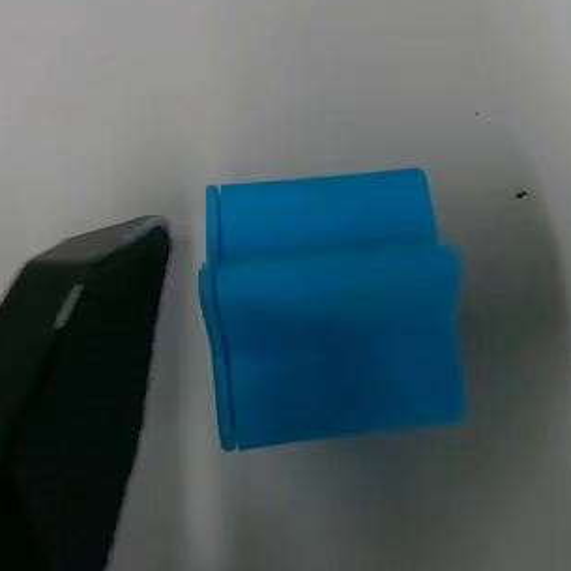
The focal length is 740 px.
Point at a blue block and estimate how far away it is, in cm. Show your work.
Location: (328, 274)
Opposite edges: (317, 178), (349, 432)
Apparent size = √((349 - 317)² + (432 - 178)²) = 256 px
True size ≈ 3.3 cm
Depth = focal length × true size / apparent size = 740 × 3.3 / 256 = 9.5 cm
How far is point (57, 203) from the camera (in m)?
0.12
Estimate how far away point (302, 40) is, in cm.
13.4
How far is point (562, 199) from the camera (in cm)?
12.1
